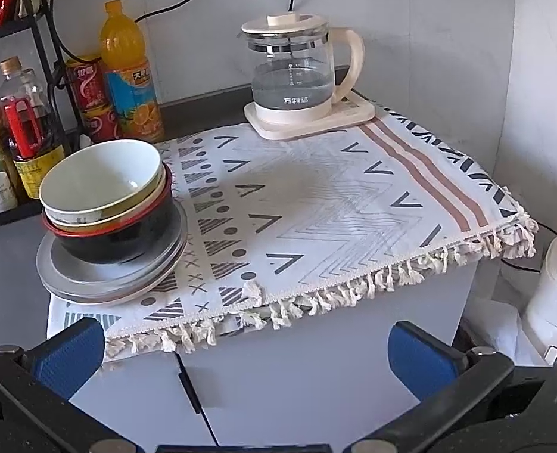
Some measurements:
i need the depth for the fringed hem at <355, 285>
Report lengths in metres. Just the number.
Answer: 0.511
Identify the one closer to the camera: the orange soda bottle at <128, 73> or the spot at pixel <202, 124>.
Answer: orange soda bottle at <128, 73>
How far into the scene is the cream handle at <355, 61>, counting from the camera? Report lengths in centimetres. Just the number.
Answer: 74.0
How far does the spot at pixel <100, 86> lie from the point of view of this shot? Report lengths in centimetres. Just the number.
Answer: 72.3
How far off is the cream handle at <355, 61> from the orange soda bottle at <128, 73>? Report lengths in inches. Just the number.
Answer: 15.6
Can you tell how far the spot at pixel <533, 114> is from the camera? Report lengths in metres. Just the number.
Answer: 1.066
